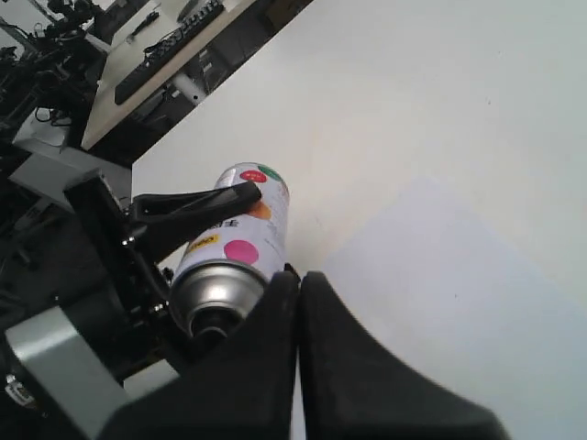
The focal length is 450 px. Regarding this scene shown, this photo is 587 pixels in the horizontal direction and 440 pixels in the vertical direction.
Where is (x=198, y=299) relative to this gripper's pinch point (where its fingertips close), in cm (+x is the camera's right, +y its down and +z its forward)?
(-5.0, 1.6, 11.1)

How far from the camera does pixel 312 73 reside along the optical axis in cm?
65.9

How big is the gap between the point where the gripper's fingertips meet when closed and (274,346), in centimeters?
4.3

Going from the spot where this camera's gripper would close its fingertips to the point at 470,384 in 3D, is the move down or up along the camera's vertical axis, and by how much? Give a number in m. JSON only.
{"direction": "down", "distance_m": 0.079}

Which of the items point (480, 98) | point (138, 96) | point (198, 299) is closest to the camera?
point (198, 299)

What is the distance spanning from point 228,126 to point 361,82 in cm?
25.6

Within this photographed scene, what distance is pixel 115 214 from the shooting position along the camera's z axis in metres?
0.256

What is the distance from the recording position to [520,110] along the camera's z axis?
385 mm

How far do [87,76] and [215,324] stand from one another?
2134 millimetres

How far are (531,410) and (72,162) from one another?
2.159 m

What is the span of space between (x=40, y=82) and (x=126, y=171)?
46.6 centimetres

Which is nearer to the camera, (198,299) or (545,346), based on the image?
(198,299)

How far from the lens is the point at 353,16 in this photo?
68.2cm

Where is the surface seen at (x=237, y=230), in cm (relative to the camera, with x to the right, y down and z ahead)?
(-3.3, 1.7, 26.9)

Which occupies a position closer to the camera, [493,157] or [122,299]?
[122,299]

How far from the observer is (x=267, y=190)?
333 millimetres

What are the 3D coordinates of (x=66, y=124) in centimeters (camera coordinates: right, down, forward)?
(-98.8, -33.8, 199.2)

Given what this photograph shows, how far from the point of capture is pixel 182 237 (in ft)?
0.890

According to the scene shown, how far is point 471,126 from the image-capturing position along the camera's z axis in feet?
1.339

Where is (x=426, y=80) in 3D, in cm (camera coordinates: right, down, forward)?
(14.3, -13.0, 48.8)

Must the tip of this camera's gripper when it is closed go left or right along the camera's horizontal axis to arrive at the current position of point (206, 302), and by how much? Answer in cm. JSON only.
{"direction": "left", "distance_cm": 4.5}

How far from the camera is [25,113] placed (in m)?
1.889

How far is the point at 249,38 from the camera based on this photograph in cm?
233.5

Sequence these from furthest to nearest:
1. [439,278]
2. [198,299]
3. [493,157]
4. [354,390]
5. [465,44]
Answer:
[465,44] > [493,157] > [439,278] > [198,299] > [354,390]

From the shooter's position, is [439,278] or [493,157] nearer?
[439,278]

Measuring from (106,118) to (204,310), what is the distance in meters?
1.438

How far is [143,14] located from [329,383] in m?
2.714
